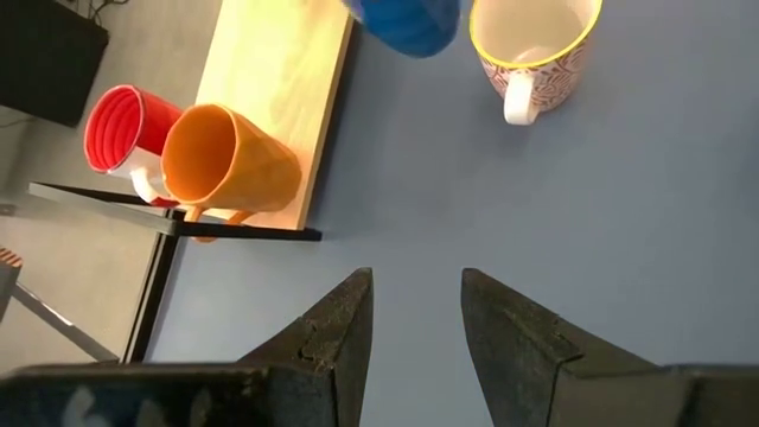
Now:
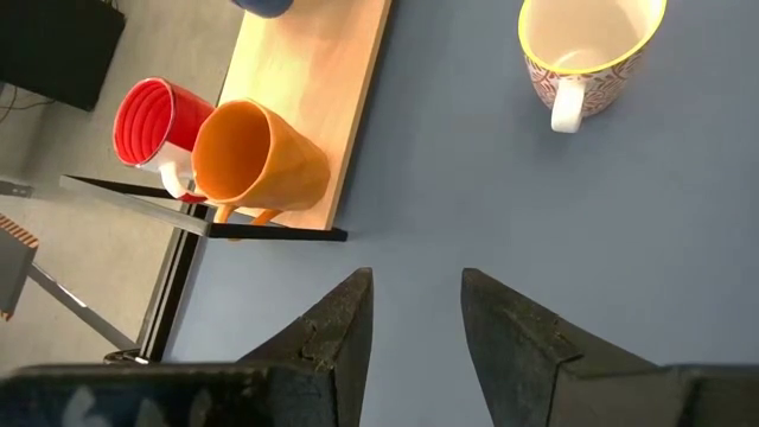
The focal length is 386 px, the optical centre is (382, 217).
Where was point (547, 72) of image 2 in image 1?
[497, 67]
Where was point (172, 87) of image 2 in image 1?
[142, 93]
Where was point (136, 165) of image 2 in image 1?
[108, 171]
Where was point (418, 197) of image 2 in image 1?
[387, 195]
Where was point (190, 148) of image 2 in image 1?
[159, 152]
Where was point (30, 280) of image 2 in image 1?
[14, 300]
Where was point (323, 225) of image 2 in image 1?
[295, 225]
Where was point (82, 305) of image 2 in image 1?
[68, 323]
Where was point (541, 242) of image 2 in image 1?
[505, 234]
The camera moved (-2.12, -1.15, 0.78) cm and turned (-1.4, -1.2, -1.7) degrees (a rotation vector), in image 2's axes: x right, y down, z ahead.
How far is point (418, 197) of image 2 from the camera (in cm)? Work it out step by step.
Match in image 1: (387, 195)
Lens distortion: small
Without the rotation = (387, 195) rotated by (1.4, 1.2, 1.7) degrees = (396, 186)
Shift in x = 396 - 418 = -22 px
Pixels from centre = 396 - 382 = 14 px
Depth = (focal length * move right - pixels from centre * move ahead) / shift = (386 * (-2.12) - 14 * 0.78) / (-22) = (-818.32 - 10.92) / (-22) = -829.24 / (-22) = 37.7 cm
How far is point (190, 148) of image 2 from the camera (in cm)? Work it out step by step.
Match in image 1: (159, 152)
Lens distortion: small
Without the rotation = (159, 152) rotated by (1.4, 1.2, 1.7) degrees = (171, 137)
Shift in x = 171 - 190 = -19 px
Pixels from centre = 171 - 382 = -211 px
Depth = (focal length * move right - pixels from centre * move ahead) / shift = (386 * (-2.12) - (-211) * 0.78) / (-19) = (-818.32 - (-164.58)) / (-19) = -653.74 / (-19) = 34.4 cm
